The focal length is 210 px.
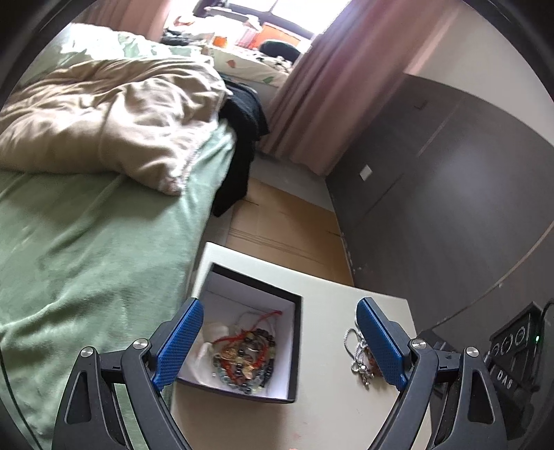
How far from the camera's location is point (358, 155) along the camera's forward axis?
1358 mm

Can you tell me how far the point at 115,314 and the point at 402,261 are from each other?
0.98 m

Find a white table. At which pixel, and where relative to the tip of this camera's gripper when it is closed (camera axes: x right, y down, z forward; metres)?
[328,408], offset (0.063, 0.176, 0.069)

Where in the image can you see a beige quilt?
(104, 114)

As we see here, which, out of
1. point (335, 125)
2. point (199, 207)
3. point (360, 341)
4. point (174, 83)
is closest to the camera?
point (360, 341)

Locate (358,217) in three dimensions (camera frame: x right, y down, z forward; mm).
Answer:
(477, -137, 1209)

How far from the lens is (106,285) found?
17.0 centimetres

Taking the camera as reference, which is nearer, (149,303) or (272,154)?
(149,303)

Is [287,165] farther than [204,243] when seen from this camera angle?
Yes

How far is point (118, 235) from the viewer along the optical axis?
8.40 inches

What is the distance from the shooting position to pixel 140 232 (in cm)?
23.4

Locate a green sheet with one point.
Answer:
(86, 260)

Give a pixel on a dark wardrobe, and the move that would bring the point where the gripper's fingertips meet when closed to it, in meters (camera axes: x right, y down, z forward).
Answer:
(449, 190), offset (0.715, -0.242, 0.529)

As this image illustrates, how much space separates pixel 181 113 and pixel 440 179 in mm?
994

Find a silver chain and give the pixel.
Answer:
(356,353)

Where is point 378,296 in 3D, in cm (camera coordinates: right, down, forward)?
(19.7, 11.1, 37.9)

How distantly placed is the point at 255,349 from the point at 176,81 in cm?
61.5

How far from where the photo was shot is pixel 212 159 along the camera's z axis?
1.416 feet

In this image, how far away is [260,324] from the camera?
0.777 feet

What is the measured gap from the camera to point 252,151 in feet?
2.73

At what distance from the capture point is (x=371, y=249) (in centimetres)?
103.9

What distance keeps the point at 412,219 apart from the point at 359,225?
37.4 centimetres
